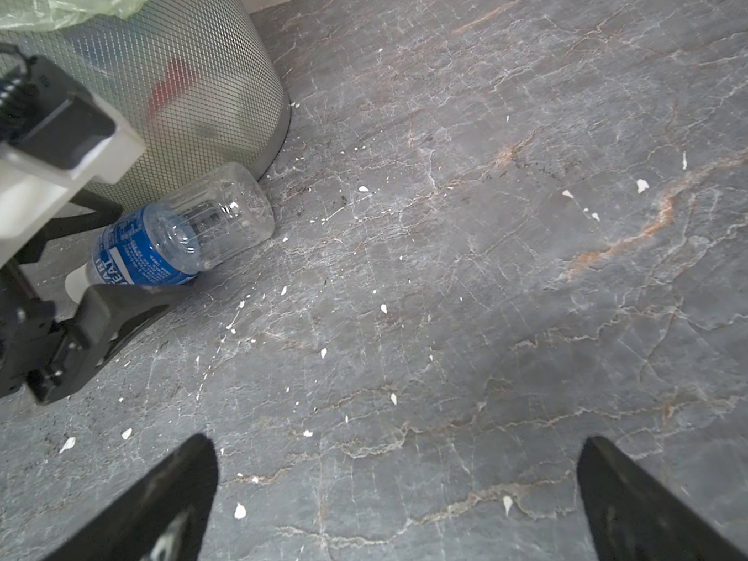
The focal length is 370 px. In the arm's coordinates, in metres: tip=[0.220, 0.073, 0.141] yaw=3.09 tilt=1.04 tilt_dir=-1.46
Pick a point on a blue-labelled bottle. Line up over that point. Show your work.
Blue-labelled bottle: at (214, 219)
Going straight down, the gripper lands at: (458, 467)
Offset right in the image ≈ -0.159 m
Offset up in the image ≈ 0.148 m
Image right, in the arm's axes = (cos(yaw), sin(yaw)) = (cos(3.09), sin(3.09)) = (-0.999, 0.052)
Image up, in the arm's axes = (-sin(yaw), cos(yaw)) = (-0.052, -0.999)
Move = offset right × image right + offset up × image up = -0.159 × (-0.999, 0.052) + 0.148 × (-0.052, -0.999) = (0.151, -0.156) m
Goal = tip + move = (0.220, 0.073) + (0.151, -0.156) = (0.371, -0.083) m
Distance to move = √(0.151² + (-0.156)²) = 0.217 m
Lined up to begin with (within 0.02 m)? 0.217 ≥ 0.02, so no
